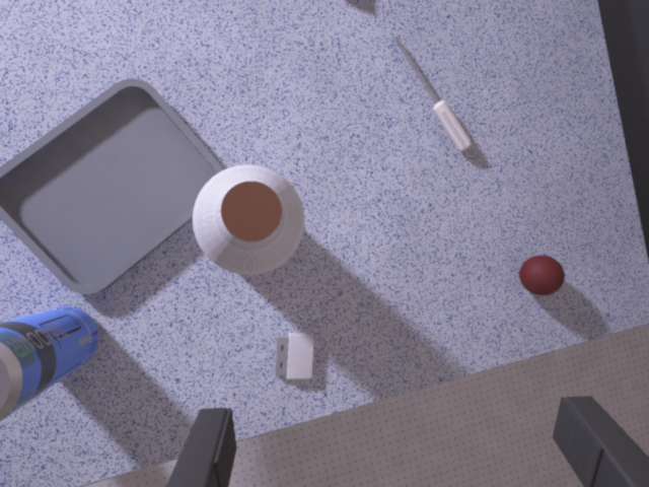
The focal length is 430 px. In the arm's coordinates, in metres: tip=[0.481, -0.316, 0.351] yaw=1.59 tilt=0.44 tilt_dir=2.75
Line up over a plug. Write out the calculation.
Plug: pixel (294, 355)
Where the gripper would land: (286, 303)
Error right in the picture ≈ 0.004 m
Error up in the picture ≈ -0.046 m
Picture right, in the arm's axes = (cos(yaw), sin(yaw)) = (cos(1.59), sin(1.59)) = (-0.019, 1.000)
Picture up, in the arm's axes = (-sin(yaw), cos(yaw)) = (-1.000, -0.019)
Move = error right × picture right + error up × picture up = 0.004 × (-0.019, 1.000) + (-0.046) × (-1.000, -0.019) = (0.046, 0.005) m
Goal = tip + move = (0.481, -0.316) + (0.046, 0.005) = (0.527, -0.311) m
Distance to move = √(0.046² + 0.005²) = 0.046 m
Lined up to begin with (within 0.02 m)? 0.046 ≥ 0.02, so no
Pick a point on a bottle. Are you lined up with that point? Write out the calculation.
Bottle: pixel (248, 219)
Where the gripper would land: (286, 303)
Error right in the picture ≈ -0.035 m
Error up in the picture ≈ 0.063 m
Picture right, in the arm's axes = (cos(yaw), sin(yaw)) = (cos(1.59), sin(1.59)) = (-0.019, 1.000)
Picture up, in the arm's axes = (-sin(yaw), cos(yaw)) = (-1.000, -0.019)
Move = error right × picture right + error up × picture up = -0.035 × (-0.019, 1.000) + 0.063 × (-1.000, -0.019) = (-0.062, -0.036) m
Goal = tip + move = (0.481, -0.316) + (-0.062, -0.036) = (0.419, -0.352) m
Distance to move = √((-0.062)² + (-0.036)²) = 0.072 m
Lined up (within 0.02 m)? 0.072 ≥ 0.02, so no
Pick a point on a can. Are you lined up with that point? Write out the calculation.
Can: pixel (42, 352)
Where the gripper would land: (286, 303)
Error right in the picture ≈ -0.160 m
Error up in the picture ≈ -0.010 m
Picture right, in the arm's axes = (cos(yaw), sin(yaw)) = (cos(1.59), sin(1.59)) = (-0.019, 1.000)
Picture up, in the arm's axes = (-sin(yaw), cos(yaw)) = (-1.000, -0.019)
Move = error right × picture right + error up × picture up = -0.160 × (-0.019, 1.000) + (-0.010) × (-1.000, -0.019) = (0.013, -0.160) m
Goal = tip + move = (0.481, -0.316) + (0.013, -0.160) = (0.494, -0.476) m
Distance to move = √(0.013² + (-0.160)²) = 0.161 m
Lined up (within 0.02 m)? 0.161 ≥ 0.02, so no
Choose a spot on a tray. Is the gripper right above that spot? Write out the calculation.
Tray: pixel (105, 186)
Where the gripper would land: (286, 303)
Error right in the picture ≈ -0.151 m
Error up in the picture ≈ 0.107 m
Picture right, in the arm's axes = (cos(yaw), sin(yaw)) = (cos(1.59), sin(1.59)) = (-0.019, 1.000)
Picture up, in the arm's axes = (-sin(yaw), cos(yaw)) = (-1.000, -0.019)
Move = error right × picture right + error up × picture up = -0.151 × (-0.019, 1.000) + 0.107 × (-1.000, -0.019) = (-0.104, -0.153) m
Goal = tip + move = (0.481, -0.316) + (-0.104, -0.153) = (0.377, -0.469) m
Distance to move = √((-0.104)² + (-0.153)²) = 0.185 m
Lined up (within 0.02 m)? 0.185 ≥ 0.02, so no
